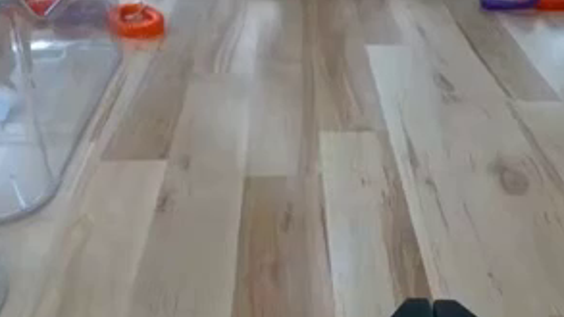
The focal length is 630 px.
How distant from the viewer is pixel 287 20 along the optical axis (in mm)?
568

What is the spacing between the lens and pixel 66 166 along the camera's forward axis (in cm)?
37.6

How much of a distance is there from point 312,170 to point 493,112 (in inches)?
5.63

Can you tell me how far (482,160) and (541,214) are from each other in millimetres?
59

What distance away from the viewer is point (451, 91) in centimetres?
44.4

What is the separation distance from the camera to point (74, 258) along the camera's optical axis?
0.31 metres

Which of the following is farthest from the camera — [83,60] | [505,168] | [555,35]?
[555,35]

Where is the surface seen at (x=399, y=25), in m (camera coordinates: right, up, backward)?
(0.105, 0.117, -0.557)

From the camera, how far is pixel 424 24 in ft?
1.84

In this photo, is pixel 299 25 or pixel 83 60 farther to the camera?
pixel 299 25

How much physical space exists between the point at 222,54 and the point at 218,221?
0.21 metres

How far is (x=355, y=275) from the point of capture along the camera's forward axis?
28.4 cm

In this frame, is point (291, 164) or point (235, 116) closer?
point (291, 164)

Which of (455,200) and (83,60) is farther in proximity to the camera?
(83,60)

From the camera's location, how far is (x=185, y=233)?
318 mm

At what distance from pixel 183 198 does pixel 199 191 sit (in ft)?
0.03

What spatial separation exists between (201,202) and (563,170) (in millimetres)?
209

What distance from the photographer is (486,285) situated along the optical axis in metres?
0.27

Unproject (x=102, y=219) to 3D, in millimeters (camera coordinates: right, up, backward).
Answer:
(-88, -32, -330)

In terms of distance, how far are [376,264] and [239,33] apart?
30.4 cm

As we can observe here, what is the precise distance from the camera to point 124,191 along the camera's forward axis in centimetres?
35.2

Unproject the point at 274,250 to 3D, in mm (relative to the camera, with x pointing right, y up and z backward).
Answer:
(-3, -45, -303)

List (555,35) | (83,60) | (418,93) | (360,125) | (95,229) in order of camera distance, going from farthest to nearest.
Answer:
(555,35) > (83,60) > (418,93) > (360,125) > (95,229)
